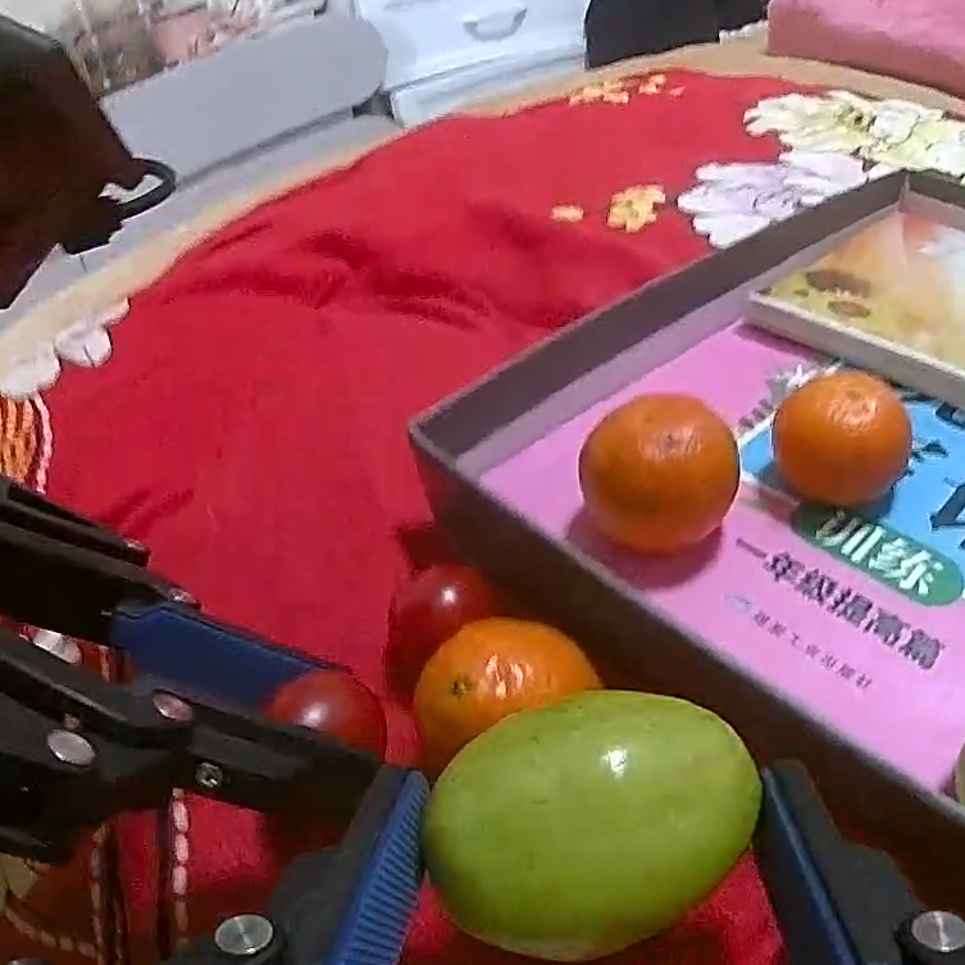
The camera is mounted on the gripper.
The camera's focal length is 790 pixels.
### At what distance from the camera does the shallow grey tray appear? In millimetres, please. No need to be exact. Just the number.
124

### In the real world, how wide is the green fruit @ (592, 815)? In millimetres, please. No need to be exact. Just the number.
48

